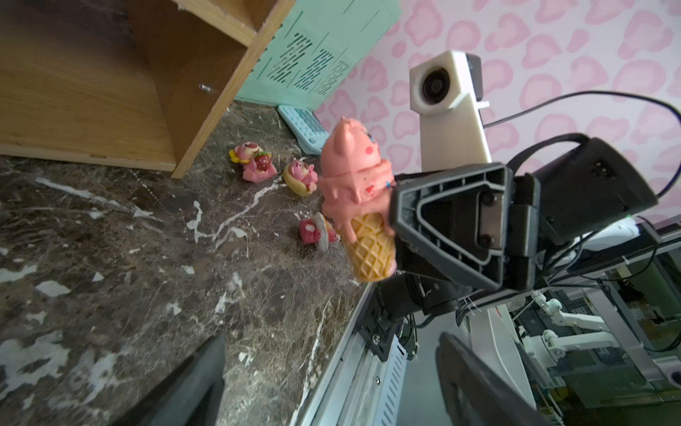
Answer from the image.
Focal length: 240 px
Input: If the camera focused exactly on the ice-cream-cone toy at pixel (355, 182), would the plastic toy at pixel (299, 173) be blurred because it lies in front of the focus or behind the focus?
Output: Behind the focus
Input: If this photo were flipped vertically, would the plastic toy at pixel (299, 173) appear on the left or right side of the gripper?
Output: Left
